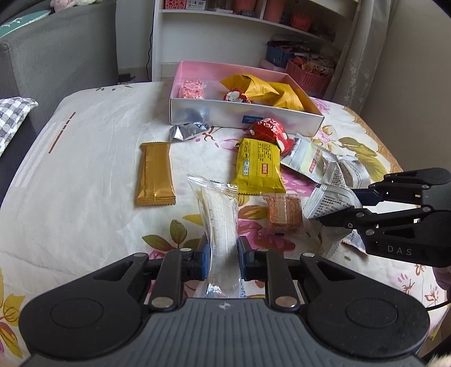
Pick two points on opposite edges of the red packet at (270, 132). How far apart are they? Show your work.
Real span ≈ 6.7 cm
Edge pixels: (253, 122), (293, 146)
Span in pixels = √((293 − 253)² + (146 − 122)²) = 47 px
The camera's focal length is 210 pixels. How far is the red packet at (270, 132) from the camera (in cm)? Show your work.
Depth = focal length × real span / span in pixels = 210 × 6.7 / 47 = 29.9 cm
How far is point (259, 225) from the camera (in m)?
0.219
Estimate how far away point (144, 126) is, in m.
0.294
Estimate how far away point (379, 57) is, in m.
0.641
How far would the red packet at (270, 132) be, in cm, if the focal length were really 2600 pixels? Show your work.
Depth = focal length × real span / span in pixels = 2600 × 6.7 / 47 = 370.6 cm
